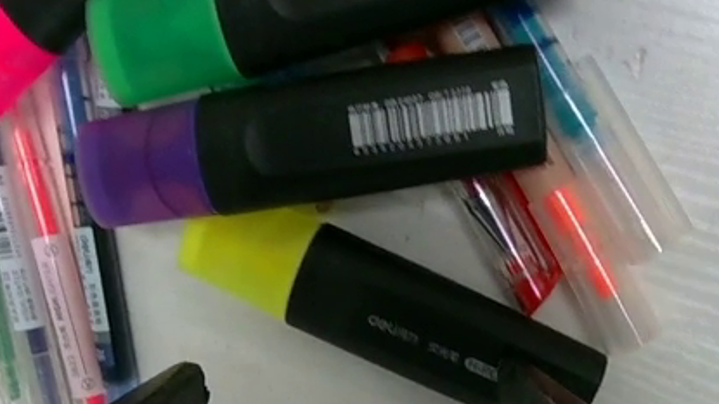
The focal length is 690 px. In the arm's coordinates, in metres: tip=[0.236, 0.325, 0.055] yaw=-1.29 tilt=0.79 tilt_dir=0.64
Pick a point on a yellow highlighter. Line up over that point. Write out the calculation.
Yellow highlighter: pixel (406, 316)
Spot straight below the gripper: (371, 359)
Gap right in the picture ≈ 0.008 m
Gap up in the picture ≈ 0.011 m
Picture right, in the arm's axes = (cos(yaw), sin(yaw)) = (cos(-1.29), sin(-1.29)) = (0.277, -0.961)
Picture up, in the arm's axes = (-sin(yaw), cos(yaw)) = (0.961, 0.277)
Move = gap right × picture right + gap up × picture up = 0.008 × (0.277, -0.961) + 0.011 × (0.961, 0.277) = (0.013, -0.005) m
Target = tip + move = (0.236, 0.325) + (0.013, -0.005) = (0.249, 0.320) m
Length of the move = √(0.013² + (-0.005)²) = 0.014 m
Lined up already (within 0.02 m)? 0.014 < 0.02, so yes
